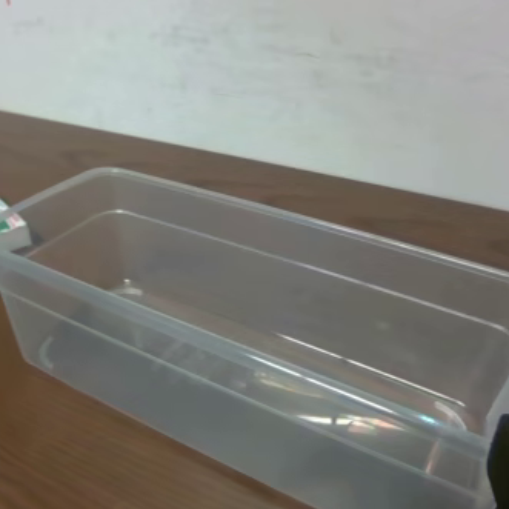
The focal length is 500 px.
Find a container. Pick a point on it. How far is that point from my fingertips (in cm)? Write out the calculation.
Where the fingertips would meet: at (240, 453), depth: about 9.5 cm
Container: at (323, 349), depth: about 36.1 cm
Ahead = object depth - fingertip depth = 36.1 - 9.5 = 26.6 cm
Right of the fingertips: about 6.0 cm
Down from the fingertips: about 2.3 cm
Total distance = sqrt(ahead^2 + right^2 + down^2) = sqrt(26.6^2 + 6.0^2 + 2.3^2) = 27.4 cm
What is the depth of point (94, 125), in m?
0.74
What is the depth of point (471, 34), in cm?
48.0
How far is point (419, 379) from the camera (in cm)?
33.4
